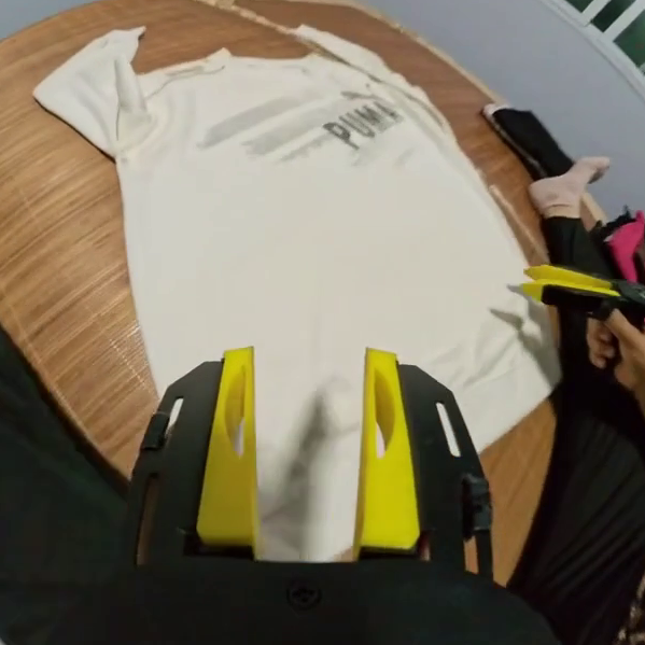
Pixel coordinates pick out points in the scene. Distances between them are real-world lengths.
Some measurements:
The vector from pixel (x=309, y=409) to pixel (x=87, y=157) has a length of eighteen inches.
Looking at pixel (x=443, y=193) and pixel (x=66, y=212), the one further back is pixel (x=443, y=193).
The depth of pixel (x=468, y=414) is fifteen inches.
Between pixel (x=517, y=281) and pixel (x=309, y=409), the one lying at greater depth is pixel (x=517, y=281).
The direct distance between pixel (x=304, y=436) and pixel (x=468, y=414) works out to nine inches.
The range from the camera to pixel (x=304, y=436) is twelve inches.
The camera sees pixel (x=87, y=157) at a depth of twelve inches.
